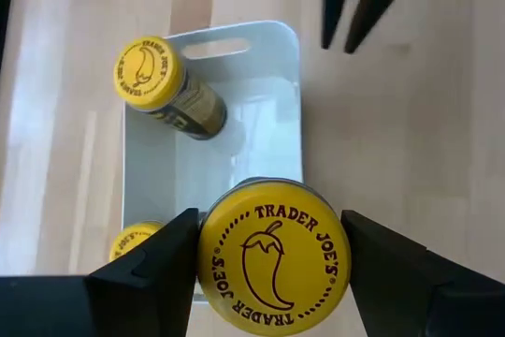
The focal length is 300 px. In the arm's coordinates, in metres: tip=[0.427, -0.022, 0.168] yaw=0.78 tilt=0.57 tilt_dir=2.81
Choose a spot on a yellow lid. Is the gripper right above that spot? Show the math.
Yellow lid: at (275, 261)
Spot straight below the gripper: (261, 224)
Gap right in the image: about 0.008 m
Gap up in the image: about -0.011 m
Image right, in the arm's axes = (cos(yaw), sin(yaw)) = (cos(0.78), sin(0.78)) = (0.711, 0.703)
Image up, in the arm's axes = (-sin(yaw), cos(yaw)) = (-0.703, 0.711)
Move = gap right * image right + gap up * image up = 0.008 * (0.711, 0.703) + (-0.011) * (-0.703, 0.711) = (0.013, -0.002) m
New position = tip + move = (0.427, -0.022) + (0.013, -0.002) = (0.440, -0.024) m
Length of the move = sqrt(0.013^2 + (-0.002)^2) = 0.013 m
Lined up (within 0.02 m)? 0.013 < 0.02, so yes
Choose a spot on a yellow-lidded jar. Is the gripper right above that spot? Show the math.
Yellow-lidded jar: at (159, 87)
Spot straight below the gripper: (261, 224)
Gap right in the image: about -0.074 m
Gap up in the image: about 0.084 m
Image right, in the arm's axes = (cos(yaw), sin(yaw)) = (cos(0.78), sin(0.78)) = (0.711, 0.703)
Image up, in the arm's axes = (-sin(yaw), cos(yaw)) = (-0.703, 0.711)
Move = gap right * image right + gap up * image up = -0.074 * (0.711, 0.703) + 0.084 * (-0.703, 0.711) = (-0.112, 0.008) m
New position = tip + move = (0.427, -0.022) + (-0.112, 0.008) = (0.315, -0.014) m
Length of the move = sqrt((-0.112)^2 + 0.008^2) = 0.112 m
Lined up (within 0.02 m)? 0.112 >= 0.02, so no
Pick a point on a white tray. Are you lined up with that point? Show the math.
White tray: at (181, 169)
Spot straight below the gripper: (261, 224)
Gap right in the image: about -0.110 m
Gap up in the image: about 0.051 m
Image right, in the arm's axes = (cos(yaw), sin(yaw)) = (cos(0.78), sin(0.78)) = (0.711, 0.703)
Image up, in the arm's axes = (-sin(yaw), cos(yaw)) = (-0.703, 0.711)
Move = gap right * image right + gap up * image up = -0.110 * (0.711, 0.703) + 0.051 * (-0.703, 0.711) = (-0.114, -0.041) m
New position = tip + move = (0.427, -0.022) + (-0.114, -0.041) = (0.313, -0.063) m
Length of the move = sqrt((-0.114)^2 + (-0.041)^2) = 0.121 m
Lined up (within 0.02 m)? 0.121 >= 0.02, so no
